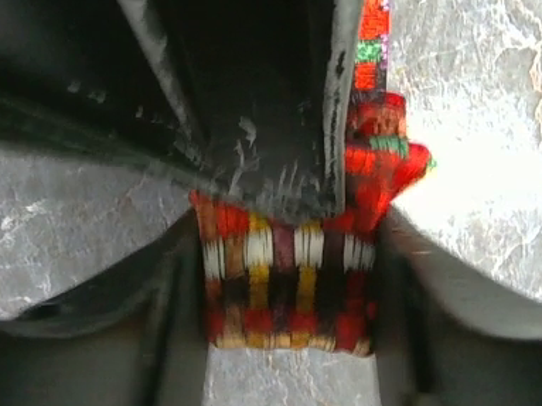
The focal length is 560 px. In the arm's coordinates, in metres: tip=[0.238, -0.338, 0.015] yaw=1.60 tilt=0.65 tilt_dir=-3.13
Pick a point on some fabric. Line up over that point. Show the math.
Fabric: pixel (292, 287)
Going straight down, the gripper lands at: (292, 204)
Error right in the image ≈ 0.000 m
Error up in the image ≈ -0.004 m
Image right, in the arm's axes = (cos(yaw), sin(yaw)) = (cos(1.60), sin(1.60)) = (-0.029, 1.000)
Image up, in the arm's axes = (-sin(yaw), cos(yaw)) = (-1.000, -0.029)
Move = error right * image right + error up * image up = 0.000 * (-0.029, 1.000) + (-0.004) * (-1.000, -0.029) = (0.004, 0.000) m
Goal = tip + move = (0.238, -0.338) + (0.004, 0.000) = (0.242, -0.338) m
Length of the move = sqrt(0.004^2 + 0.000^2) = 0.004 m
Lined up before the move (within 0.02 m)? 0.004 < 0.02, so yes
